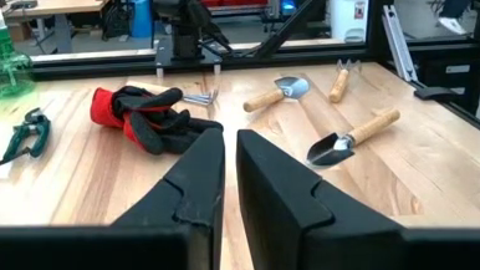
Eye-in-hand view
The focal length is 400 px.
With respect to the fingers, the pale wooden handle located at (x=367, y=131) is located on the right.
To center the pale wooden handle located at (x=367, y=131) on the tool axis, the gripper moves 7.7 in to the right and 6.5 in down.
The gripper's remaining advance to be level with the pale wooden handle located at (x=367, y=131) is 13.3 in.
